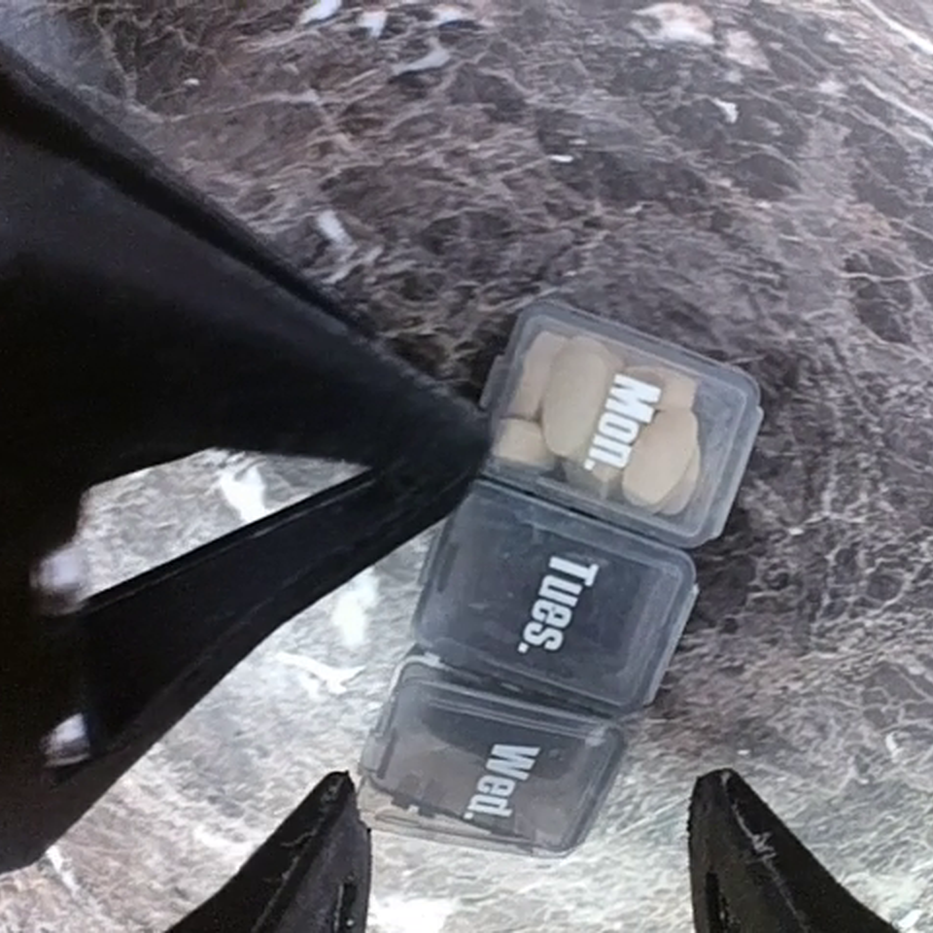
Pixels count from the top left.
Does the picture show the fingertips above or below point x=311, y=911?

Above.

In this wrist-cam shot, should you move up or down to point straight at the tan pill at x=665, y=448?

Up.

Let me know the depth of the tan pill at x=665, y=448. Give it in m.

0.103 meters.

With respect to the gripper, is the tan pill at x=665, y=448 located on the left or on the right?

Right.

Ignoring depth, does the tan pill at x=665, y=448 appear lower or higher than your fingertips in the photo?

Higher.

